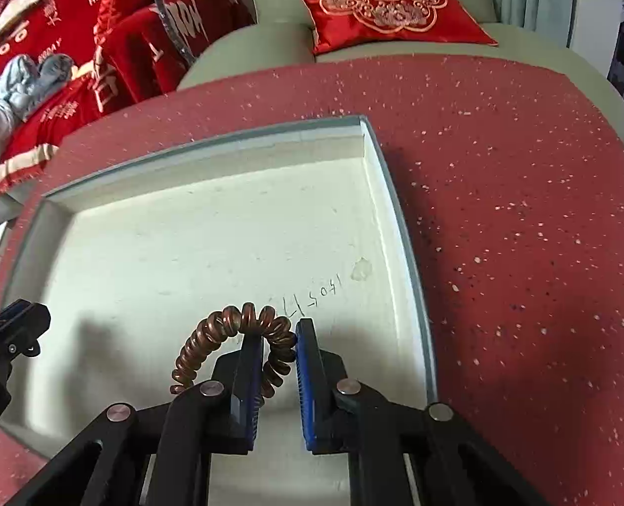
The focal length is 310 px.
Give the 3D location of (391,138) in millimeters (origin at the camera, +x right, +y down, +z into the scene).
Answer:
(63, -87, 217)

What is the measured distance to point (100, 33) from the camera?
544 mm

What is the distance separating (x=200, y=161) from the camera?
0.649ft

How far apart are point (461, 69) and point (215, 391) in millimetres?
369

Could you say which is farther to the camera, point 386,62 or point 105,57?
point 105,57

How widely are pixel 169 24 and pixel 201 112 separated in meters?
0.454

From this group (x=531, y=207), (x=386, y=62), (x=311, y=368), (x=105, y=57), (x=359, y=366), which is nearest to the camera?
(x=311, y=368)

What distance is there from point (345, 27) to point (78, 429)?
2.351 feet

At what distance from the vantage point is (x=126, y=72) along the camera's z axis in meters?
0.504

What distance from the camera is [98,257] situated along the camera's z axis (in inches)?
7.55

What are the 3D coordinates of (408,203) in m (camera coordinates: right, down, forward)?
(0.062, -0.031, 0.185)

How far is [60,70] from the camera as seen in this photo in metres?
0.776

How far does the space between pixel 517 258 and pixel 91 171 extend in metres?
0.394

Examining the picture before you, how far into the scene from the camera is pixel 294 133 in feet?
0.614

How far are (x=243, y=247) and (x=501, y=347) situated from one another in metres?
0.158

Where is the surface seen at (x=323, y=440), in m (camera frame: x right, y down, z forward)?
(0.004, 0.044, 0.062)

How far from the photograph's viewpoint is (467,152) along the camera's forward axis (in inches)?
7.98

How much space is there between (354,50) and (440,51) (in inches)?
6.80

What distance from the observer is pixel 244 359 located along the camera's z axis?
0.284ft

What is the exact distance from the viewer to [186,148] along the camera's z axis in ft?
0.624

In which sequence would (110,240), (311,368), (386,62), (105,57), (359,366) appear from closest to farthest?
(311,368)
(359,366)
(110,240)
(386,62)
(105,57)

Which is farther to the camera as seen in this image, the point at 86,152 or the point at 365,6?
the point at 365,6

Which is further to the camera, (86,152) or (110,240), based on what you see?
(86,152)
